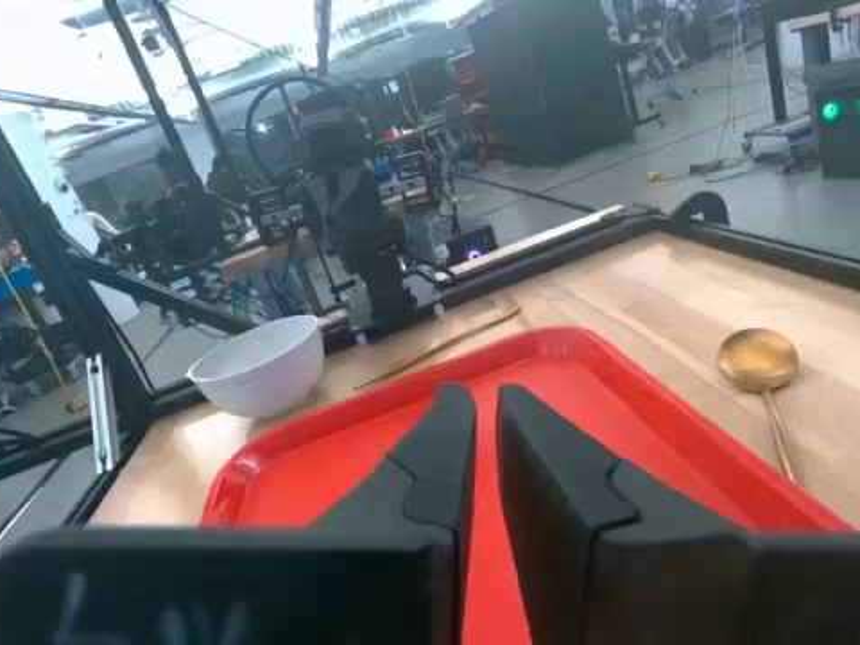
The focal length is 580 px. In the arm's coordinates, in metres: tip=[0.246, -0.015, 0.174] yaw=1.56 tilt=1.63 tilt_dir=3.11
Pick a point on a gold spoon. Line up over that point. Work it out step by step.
Gold spoon: pixel (756, 350)
Spot straight below the gripper: below the image
Error right in the image ≈ 0.176 m
Error up in the image ≈ 0.280 m
Image right, in the arm's axes = (cos(yaw), sin(yaw)) = (cos(1.56), sin(1.56)) = (0.011, 1.000)
Image up, in the arm's axes = (-sin(yaw), cos(yaw)) = (-1.000, 0.011)
Move = error right × image right + error up × image up = 0.176 × (0.011, 1.000) + 0.280 × (-1.000, 0.011) = (-0.278, 0.179) m
Target = tip + move = (0.246, -0.015) + (-0.278, 0.179) = (-0.032, 0.164) m
Length of the move = √((-0.278)² + 0.179²) = 0.331 m
Lined up already (within 0.02 m)? 0.331 ≥ 0.02, so no
